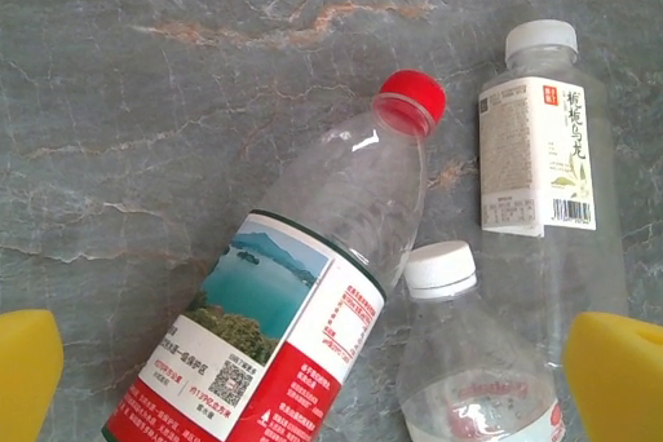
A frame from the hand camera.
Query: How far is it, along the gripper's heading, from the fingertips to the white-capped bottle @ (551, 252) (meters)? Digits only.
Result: 0.142
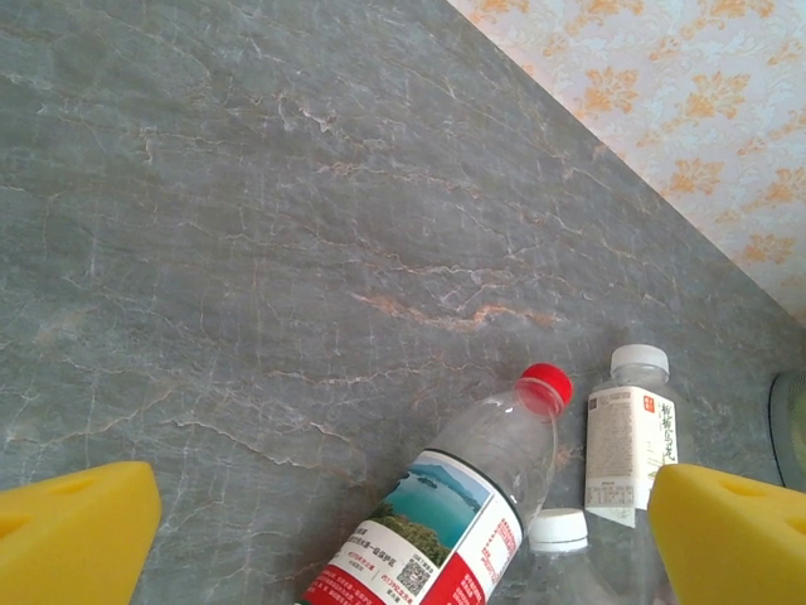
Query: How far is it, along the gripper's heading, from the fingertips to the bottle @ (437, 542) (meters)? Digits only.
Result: 0.074
